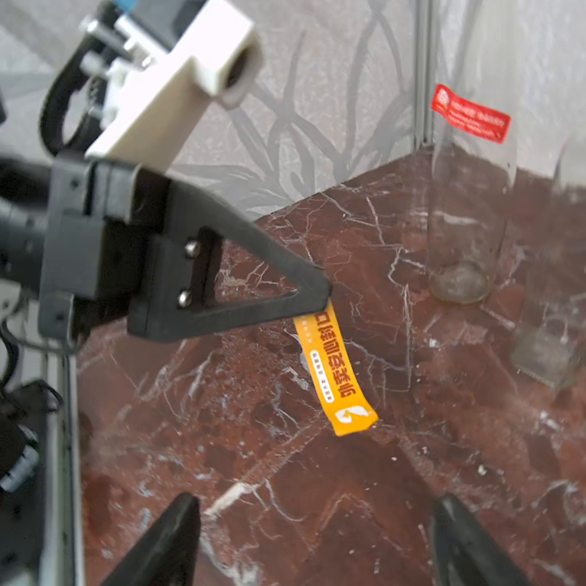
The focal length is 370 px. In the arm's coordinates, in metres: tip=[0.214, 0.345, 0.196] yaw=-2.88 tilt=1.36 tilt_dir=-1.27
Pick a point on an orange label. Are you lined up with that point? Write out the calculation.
Orange label: at (337, 372)
Going straight down, the gripper lands: below the picture
Error right in the picture ≈ 0.005 m
Error up in the picture ≈ 0.075 m
Picture right, in the arm's axes = (cos(yaw), sin(yaw)) = (cos(-2.88), sin(-2.88)) = (-0.966, -0.259)
Picture up, in the arm's axes = (-sin(yaw), cos(yaw)) = (0.259, -0.966)
Move = error right × picture right + error up × picture up = 0.005 × (-0.966, -0.259) + 0.075 × (0.259, -0.966) = (0.015, -0.074) m
Goal = tip + move = (0.214, 0.345) + (0.015, -0.074) = (0.229, 0.271) m
Distance to move = √(0.015² + (-0.074)²) = 0.076 m
Lined up (within 0.02 m)? 0.076 ≥ 0.02, so no
